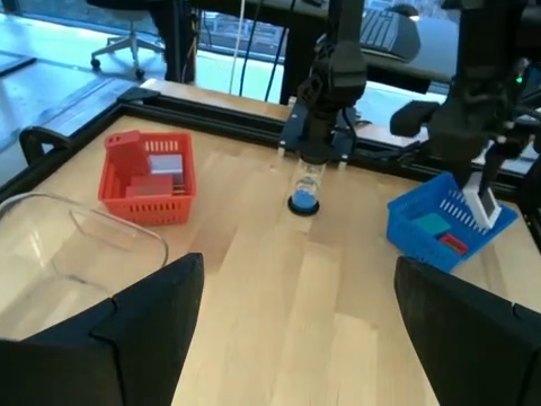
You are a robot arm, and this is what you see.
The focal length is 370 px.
How far from the surface at (145, 87) is the surface at (174, 173)? Report lengths in centimeters. -> 31.7 cm.
Give me the range from the camera to the surface at (364, 135). Report lengths in centimeters. -> 70.0 cm.
How far is the surface at (46, 266) from me, looking through this camera? Report lengths in centimeters. -> 40.2 cm.
